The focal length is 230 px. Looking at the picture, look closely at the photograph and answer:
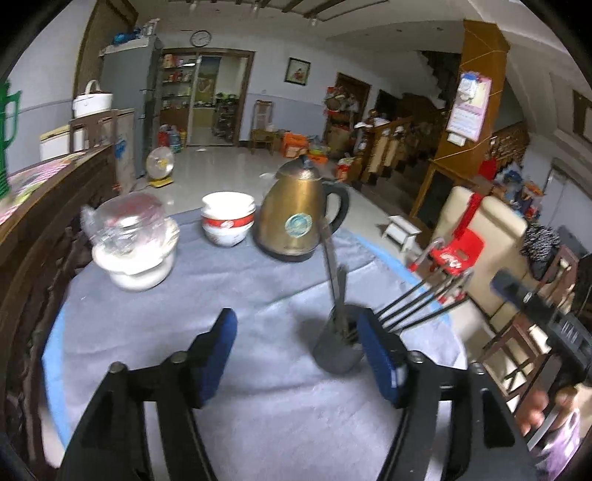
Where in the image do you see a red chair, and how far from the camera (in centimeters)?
(455, 251), 148.4 centimeters

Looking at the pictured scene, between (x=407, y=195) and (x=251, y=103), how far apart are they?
3313 millimetres

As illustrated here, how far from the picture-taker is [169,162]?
2.042 m

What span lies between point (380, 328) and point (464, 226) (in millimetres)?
1844

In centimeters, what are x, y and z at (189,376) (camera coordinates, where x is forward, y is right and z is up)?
(7.0, -4.0, -4.6)

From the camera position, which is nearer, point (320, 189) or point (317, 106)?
point (320, 189)

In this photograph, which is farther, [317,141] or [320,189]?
[317,141]

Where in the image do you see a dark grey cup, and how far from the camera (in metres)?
[337,352], 0.284 metres

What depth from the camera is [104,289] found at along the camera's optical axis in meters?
0.335

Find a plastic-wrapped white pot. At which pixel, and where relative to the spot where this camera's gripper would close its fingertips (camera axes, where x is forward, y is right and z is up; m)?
(133, 240), offset (0.167, -0.261, 0.056)

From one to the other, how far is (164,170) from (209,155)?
151.6 cm

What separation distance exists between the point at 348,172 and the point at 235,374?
337.4 cm

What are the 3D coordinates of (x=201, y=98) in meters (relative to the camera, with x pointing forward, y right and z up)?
(3.505, -1.897, 3.146)

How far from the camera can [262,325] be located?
0.375m

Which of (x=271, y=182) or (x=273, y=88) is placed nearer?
(x=271, y=182)

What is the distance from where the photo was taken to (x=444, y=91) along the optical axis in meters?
3.189

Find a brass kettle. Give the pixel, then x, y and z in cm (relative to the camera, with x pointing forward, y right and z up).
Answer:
(296, 214), at (46.6, 0.2, 8.2)

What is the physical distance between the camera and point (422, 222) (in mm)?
2108

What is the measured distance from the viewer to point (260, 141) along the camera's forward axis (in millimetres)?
4009

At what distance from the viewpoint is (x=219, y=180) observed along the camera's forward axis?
2496 millimetres

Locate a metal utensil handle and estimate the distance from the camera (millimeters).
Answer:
[332, 266], 292 millimeters

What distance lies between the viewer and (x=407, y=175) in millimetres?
3064
